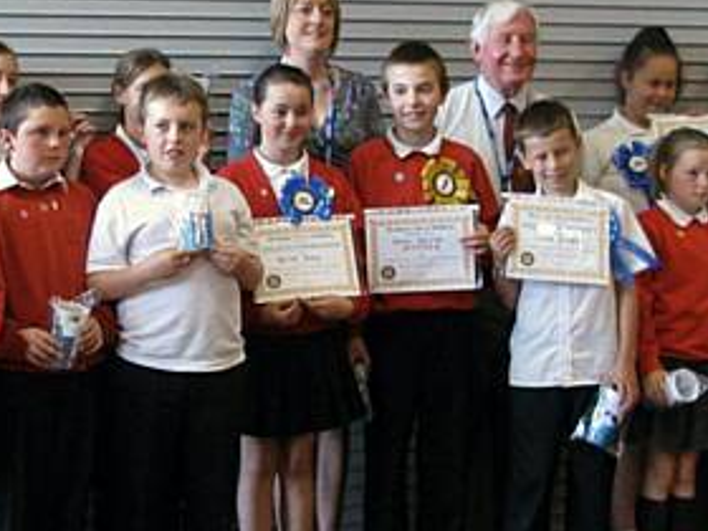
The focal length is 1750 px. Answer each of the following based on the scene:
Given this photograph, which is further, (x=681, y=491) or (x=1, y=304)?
(x=681, y=491)

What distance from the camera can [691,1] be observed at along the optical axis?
19.6 ft

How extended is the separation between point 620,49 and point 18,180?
7.57 ft

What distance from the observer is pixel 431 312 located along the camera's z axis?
493 cm

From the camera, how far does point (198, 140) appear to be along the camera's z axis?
4.50 m

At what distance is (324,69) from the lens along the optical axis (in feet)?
17.1

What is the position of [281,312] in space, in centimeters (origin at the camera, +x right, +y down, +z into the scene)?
(-19, 12, 468)

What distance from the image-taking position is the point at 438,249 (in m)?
4.87

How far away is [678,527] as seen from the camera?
203 inches

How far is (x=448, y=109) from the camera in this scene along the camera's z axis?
5401 mm

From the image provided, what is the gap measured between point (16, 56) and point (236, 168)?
0.99 meters

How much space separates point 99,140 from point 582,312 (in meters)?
1.48

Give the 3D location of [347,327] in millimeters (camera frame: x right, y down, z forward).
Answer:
(-18, 174, 4913)

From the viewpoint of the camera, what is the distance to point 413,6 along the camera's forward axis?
5731mm

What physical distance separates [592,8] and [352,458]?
1699 millimetres

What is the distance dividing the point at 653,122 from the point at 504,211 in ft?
2.90

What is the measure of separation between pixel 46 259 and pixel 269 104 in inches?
29.0

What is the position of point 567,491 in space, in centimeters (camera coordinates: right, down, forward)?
(62, 66, 508)

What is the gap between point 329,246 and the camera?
4696mm
